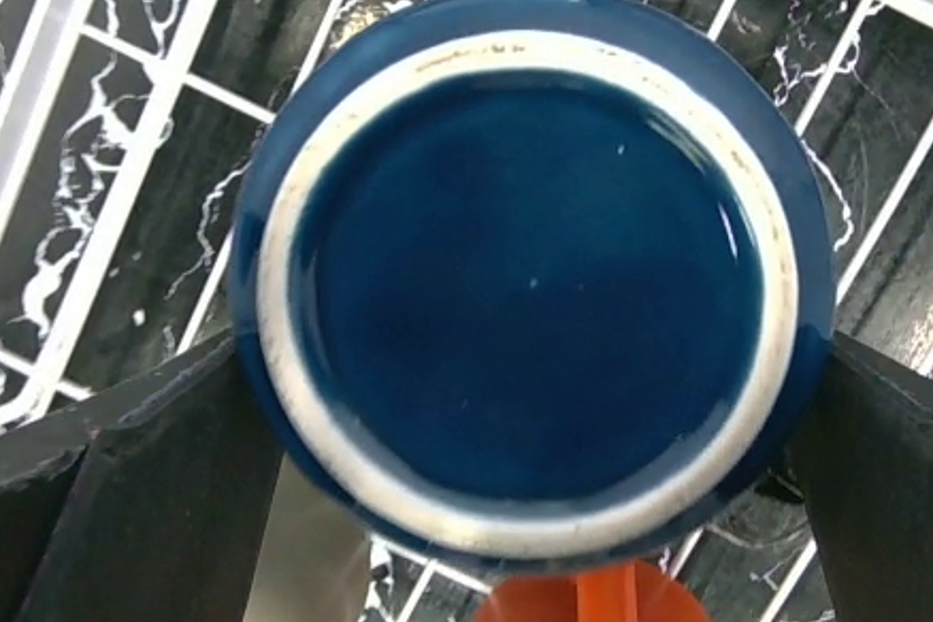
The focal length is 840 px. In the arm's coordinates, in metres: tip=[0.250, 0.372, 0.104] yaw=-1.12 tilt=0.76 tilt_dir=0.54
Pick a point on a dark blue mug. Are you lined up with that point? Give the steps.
Dark blue mug: at (535, 297)
Spot straight below the gripper: (531, 335)
Gap right in the image: about 0.005 m
Gap up in the image: about 0.014 m
Image right, in the arm's axes = (cos(yaw), sin(yaw)) = (cos(-1.12), sin(-1.12)) = (0.436, -0.900)
Image up, in the arm's axes = (-sin(yaw), cos(yaw)) = (0.900, 0.436)
Move = gap right * image right + gap up * image up = 0.005 * (0.436, -0.900) + 0.014 * (0.900, 0.436) = (0.015, 0.002) m
Goal = tip + move = (0.250, 0.372) + (0.015, 0.002) = (0.265, 0.374) m
Length of the move = sqrt(0.015^2 + 0.002^2) = 0.015 m
Lined up (within 0.02 m)? 0.015 < 0.02, so yes
